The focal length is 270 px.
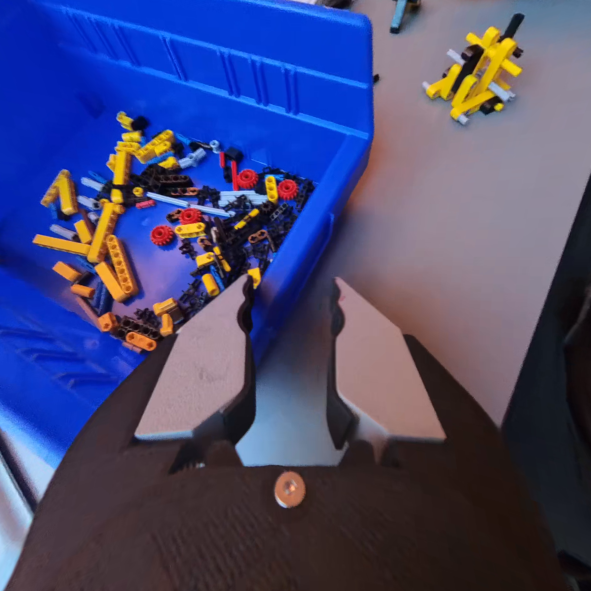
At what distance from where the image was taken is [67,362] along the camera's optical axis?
130 millimetres

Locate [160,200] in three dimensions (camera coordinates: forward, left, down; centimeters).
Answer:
(22.9, 11.5, -8.1)

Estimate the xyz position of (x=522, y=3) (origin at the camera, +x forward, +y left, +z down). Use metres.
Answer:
(0.274, -0.223, -0.286)

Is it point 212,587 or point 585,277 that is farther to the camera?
point 585,277

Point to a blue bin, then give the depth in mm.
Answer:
(336, 99), 164 mm

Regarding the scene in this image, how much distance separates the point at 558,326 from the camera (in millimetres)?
311

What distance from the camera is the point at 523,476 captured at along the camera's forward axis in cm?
28.0

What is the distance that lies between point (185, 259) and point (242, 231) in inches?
2.00

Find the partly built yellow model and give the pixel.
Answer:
(473, 75)

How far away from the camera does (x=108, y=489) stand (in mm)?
51

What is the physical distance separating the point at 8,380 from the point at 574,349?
1.517 feet

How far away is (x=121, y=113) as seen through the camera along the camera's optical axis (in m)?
0.26

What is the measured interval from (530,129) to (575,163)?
44 mm

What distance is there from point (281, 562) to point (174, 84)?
27.7 cm

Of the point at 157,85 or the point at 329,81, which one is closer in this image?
the point at 329,81

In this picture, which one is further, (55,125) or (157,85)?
(55,125)

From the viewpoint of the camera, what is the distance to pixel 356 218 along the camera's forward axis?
21.3 cm

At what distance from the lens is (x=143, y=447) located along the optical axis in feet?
0.19

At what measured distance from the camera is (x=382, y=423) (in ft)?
0.21
